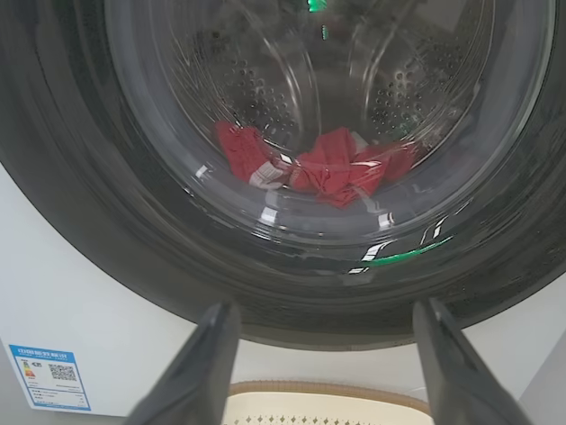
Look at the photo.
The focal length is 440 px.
* **the clothes at <323, 167> depth:** 43.4 centimeters
* **farther of point <336, 245> and point <37, 411>:** point <37, 411>
* **point <386, 286>/point <22, 394> closer to camera:** point <386, 286>
* **depth at point <310, 230>:** 42.3 centimeters
